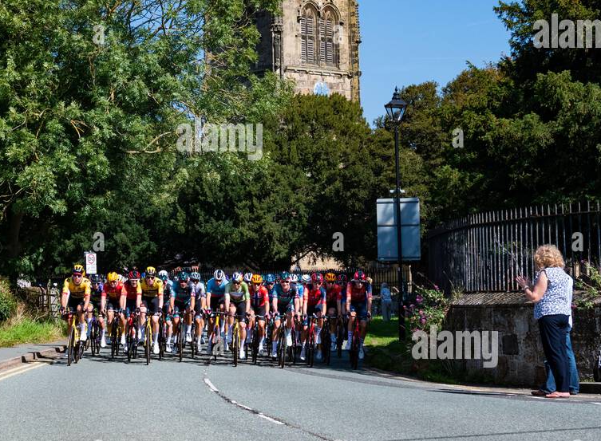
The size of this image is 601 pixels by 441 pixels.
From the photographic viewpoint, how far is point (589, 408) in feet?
38.6

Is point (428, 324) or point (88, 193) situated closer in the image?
point (428, 324)

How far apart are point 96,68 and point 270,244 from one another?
33.9 meters

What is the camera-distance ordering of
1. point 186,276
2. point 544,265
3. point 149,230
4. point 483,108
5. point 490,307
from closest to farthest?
1. point 544,265
2. point 490,307
3. point 186,276
4. point 483,108
5. point 149,230

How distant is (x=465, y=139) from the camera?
31.3 meters

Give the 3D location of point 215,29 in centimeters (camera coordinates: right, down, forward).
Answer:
(-281, -635, 3231)

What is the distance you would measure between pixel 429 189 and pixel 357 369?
3940cm

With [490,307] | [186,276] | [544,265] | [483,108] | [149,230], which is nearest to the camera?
[544,265]

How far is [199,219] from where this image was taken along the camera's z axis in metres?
62.3

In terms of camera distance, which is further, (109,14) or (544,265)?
(109,14)

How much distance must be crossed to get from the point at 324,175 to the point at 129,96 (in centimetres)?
3768

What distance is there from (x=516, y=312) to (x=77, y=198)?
689 inches

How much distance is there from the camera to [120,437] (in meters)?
9.08

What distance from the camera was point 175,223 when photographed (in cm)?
6247

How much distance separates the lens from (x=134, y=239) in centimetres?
6199

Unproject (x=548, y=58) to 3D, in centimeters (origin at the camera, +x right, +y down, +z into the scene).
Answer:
(735, -483, 2965)

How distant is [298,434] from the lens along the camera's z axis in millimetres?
9531

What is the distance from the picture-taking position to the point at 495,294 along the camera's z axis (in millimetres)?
16484

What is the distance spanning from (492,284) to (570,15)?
13.0 metres

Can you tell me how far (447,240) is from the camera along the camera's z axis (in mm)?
19464

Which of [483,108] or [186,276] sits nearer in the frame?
[186,276]

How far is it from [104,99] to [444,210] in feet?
71.1

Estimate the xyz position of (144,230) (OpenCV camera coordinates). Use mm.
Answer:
(-10018, 678, 62701)
